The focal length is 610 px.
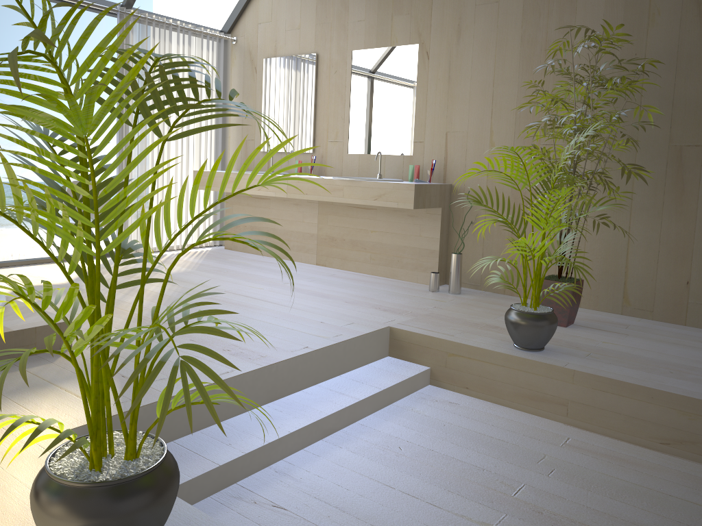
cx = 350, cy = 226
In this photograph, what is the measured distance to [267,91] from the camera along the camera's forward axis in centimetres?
571

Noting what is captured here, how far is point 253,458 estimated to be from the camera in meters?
2.22

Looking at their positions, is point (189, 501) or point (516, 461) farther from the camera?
point (516, 461)

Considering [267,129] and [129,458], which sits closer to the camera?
[129,458]

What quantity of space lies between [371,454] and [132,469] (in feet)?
4.40

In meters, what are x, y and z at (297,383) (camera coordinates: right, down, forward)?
(-0.24, 0.72, 2.80)

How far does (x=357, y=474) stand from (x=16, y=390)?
1298mm

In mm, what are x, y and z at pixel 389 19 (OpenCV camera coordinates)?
(305, -1664, 4871)

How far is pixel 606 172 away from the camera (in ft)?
11.6

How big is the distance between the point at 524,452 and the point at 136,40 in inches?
175

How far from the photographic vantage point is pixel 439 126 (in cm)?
464

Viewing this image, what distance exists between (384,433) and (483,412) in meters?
0.56

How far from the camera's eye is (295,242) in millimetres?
5444

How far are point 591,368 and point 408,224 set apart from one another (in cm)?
213

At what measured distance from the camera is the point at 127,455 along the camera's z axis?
1.29 metres

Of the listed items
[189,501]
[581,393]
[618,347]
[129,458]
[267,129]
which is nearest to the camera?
[129,458]

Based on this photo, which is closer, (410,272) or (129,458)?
(129,458)

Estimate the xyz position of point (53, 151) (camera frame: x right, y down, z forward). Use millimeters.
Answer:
(-671, -169, 1367)

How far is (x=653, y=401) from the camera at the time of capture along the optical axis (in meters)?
2.56

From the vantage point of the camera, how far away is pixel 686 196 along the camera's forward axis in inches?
144

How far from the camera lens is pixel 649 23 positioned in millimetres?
3719

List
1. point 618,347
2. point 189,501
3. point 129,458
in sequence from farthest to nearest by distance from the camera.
point 618,347
point 189,501
point 129,458

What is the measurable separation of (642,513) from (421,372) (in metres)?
1.26
